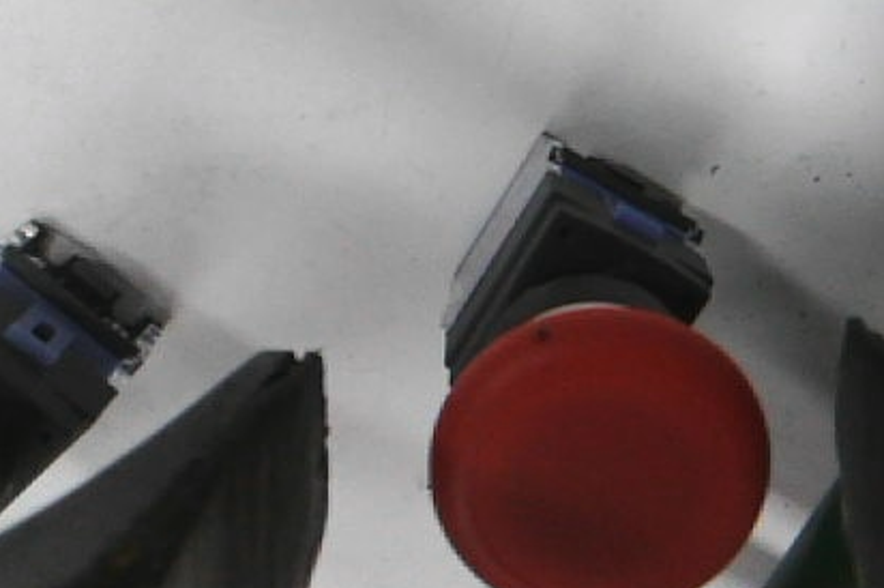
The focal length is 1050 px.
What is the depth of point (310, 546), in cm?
11.4
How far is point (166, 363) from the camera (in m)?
0.19
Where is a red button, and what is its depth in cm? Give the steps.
Location: (601, 447)
Endpoints: (432, 462), (767, 462)
Apparent size = 767 - 432 = 335 px
True size ≈ 3.7 cm
Distance from the camera = focal length * true size / apparent size = 1050 * 3.7 / 335 = 11.6 cm
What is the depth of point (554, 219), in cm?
14.9
